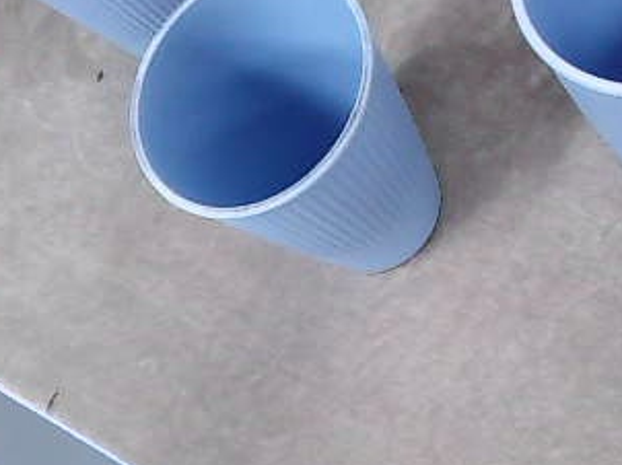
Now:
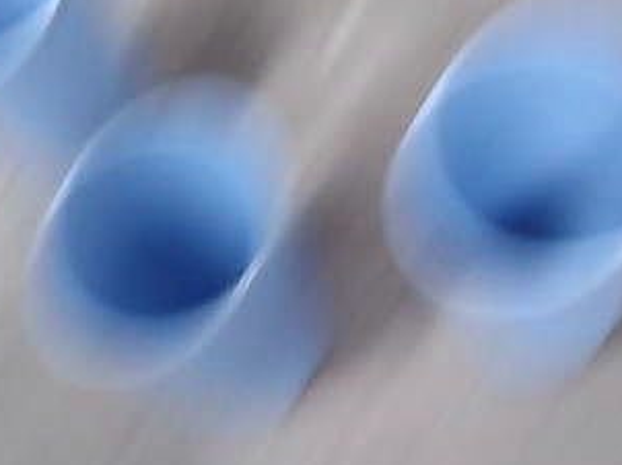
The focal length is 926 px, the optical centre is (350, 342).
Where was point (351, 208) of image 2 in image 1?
[462, 43]
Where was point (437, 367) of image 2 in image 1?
[565, 205]
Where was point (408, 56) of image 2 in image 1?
out of view
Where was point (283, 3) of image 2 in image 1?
out of view
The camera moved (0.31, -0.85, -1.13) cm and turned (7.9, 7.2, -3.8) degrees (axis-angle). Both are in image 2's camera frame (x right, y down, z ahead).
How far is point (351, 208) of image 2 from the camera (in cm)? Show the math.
Match in image 1: (462, 43)
Lens distortion: small
With the camera's turn undone = (462, 43) rotated by (-7.9, -7.2, 3.8) degrees = (358, 185)
Disparity in y = 185 - 208 = -23 px
Pixels from centre = 185 - 342 = -157 px
Depth = (focal length * move down - pixels from centre * move ahead) / disparity = (926 * (-0.85) - (-157) * (-1.13)) / (-23) = (-787.1 - 177.41) / (-23) = -964.51 / (-23) = 41.9 cm
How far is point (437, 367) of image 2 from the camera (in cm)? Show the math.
Match in image 1: (565, 205)
Lens distortion: small
With the camera's turn undone = (565, 205) rotated by (-7.9, -7.2, 3.8) degrees = (448, 346)
Disparity in y = 346 - 367 = -21 px
Pixels from centre = 346 - 342 = 4 px
Depth = (focal length * move down - pixels from centre * move ahead) / disparity = (926 * (-0.85) - 4 * (-1.13)) / (-21) = (-787.1 - (-4.52)) / (-21) = -782.58 / (-21) = 37.3 cm
